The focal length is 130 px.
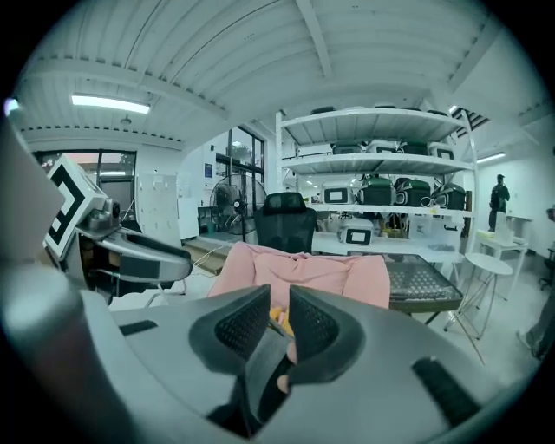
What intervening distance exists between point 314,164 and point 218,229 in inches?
141.11

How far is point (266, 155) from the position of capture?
22.070ft

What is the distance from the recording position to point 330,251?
3.540ft

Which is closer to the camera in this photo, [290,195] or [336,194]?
[290,195]

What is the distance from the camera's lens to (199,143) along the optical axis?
2708mm

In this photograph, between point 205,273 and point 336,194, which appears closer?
point 336,194

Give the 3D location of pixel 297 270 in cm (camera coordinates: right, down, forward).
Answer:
(6.7, 18.2, 47.1)

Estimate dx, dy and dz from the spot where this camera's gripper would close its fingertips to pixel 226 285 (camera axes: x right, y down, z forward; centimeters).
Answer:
(-21.0, 21.1, 37.8)

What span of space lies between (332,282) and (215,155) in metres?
5.062

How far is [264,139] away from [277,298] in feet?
25.012

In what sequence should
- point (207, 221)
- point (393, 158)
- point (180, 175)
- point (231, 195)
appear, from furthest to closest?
point (231, 195)
point (207, 221)
point (180, 175)
point (393, 158)

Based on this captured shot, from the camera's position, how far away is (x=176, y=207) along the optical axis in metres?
2.714

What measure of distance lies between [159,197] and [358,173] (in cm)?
377.2

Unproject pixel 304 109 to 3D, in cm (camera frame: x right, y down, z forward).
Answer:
(81.6, -365.3, 348.4)

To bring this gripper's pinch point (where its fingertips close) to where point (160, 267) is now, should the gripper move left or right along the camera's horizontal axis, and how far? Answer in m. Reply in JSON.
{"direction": "left", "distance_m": 0.114}

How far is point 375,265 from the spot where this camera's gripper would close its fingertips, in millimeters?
426

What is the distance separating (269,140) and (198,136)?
491.7cm

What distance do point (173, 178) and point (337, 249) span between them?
12.020ft

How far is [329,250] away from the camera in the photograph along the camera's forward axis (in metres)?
1.091

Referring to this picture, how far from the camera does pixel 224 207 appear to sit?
167.27 inches

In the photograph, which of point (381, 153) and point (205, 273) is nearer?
point (381, 153)

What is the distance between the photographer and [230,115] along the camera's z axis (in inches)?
80.31

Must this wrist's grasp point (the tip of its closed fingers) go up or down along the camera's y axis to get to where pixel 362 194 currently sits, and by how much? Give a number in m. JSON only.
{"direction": "up", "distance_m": 0.299}

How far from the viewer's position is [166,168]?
271.6 centimetres

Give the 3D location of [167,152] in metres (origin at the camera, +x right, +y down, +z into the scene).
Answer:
(-3.024, -1.872, 2.656)

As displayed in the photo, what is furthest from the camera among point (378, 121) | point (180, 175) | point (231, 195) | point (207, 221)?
point (231, 195)

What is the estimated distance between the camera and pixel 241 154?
5443 mm
